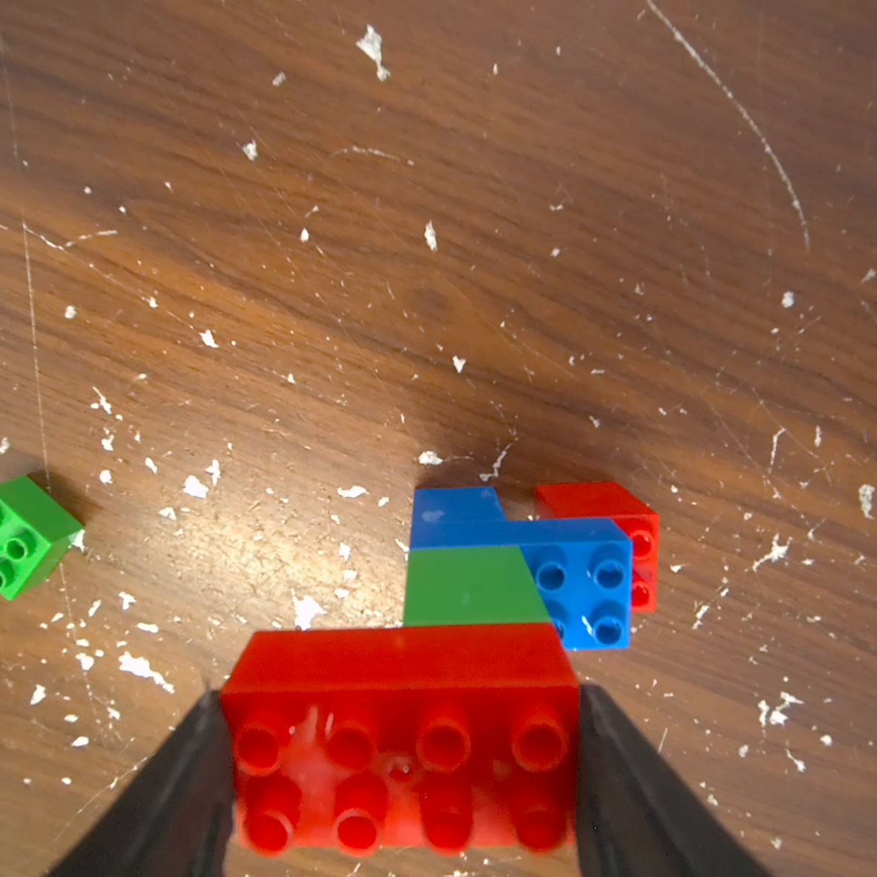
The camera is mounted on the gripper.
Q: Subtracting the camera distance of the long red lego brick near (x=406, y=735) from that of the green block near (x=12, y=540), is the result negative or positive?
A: Positive.
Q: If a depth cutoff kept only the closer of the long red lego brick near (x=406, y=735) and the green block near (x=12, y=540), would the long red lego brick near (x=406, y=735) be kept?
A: Yes.
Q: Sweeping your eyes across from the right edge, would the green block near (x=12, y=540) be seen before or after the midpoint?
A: After.
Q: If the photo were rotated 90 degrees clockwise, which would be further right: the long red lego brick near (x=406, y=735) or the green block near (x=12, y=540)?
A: The green block.
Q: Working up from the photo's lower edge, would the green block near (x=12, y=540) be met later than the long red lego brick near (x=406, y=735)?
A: Yes.
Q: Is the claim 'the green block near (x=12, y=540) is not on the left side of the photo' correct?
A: No.
